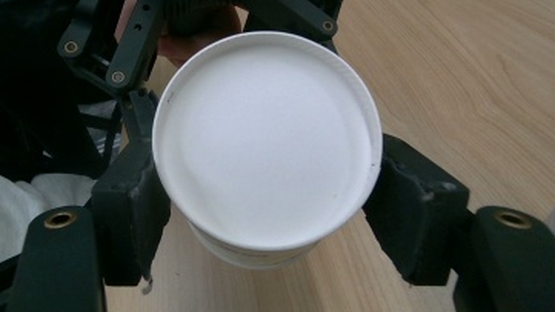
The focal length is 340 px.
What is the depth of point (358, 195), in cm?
7.7
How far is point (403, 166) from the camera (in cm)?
7.9
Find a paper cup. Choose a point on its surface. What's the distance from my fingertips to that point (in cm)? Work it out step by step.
Where the fingertips would meet: at (262, 156), depth ~ 11.2 cm
Paper cup: at (266, 129), depth ~ 8.4 cm
Forward = object depth - fingertip depth = 8.4 - 11.2 = -2.8 cm
Right of the fingertips ~ -0.1 cm
Down from the fingertips ~ -0.8 cm
Distance = sqrt(forward**2 + right**2 + down**2) = sqrt((-2.8)**2 + (-0.1)**2 + (-0.8)**2) = 2.9 cm
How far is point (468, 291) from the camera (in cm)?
6.6
